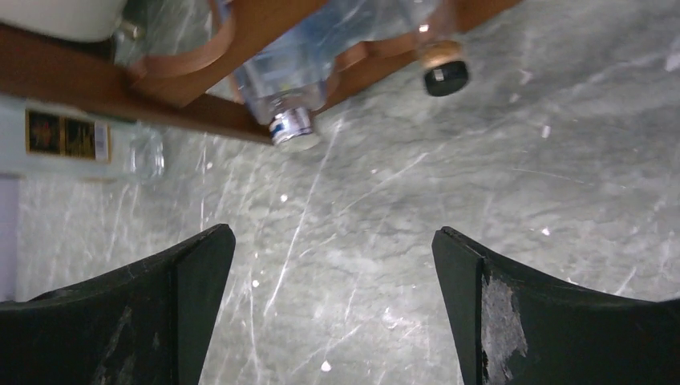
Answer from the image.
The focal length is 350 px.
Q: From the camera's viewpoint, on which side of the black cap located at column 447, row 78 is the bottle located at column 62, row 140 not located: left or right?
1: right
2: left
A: 1
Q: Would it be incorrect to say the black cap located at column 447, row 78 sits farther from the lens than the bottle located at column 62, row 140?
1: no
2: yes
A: 2
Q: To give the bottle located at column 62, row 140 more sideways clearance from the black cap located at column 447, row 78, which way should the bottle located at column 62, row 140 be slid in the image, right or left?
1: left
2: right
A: 1
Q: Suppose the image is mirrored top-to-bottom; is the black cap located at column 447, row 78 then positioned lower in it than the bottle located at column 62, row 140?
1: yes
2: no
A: 1
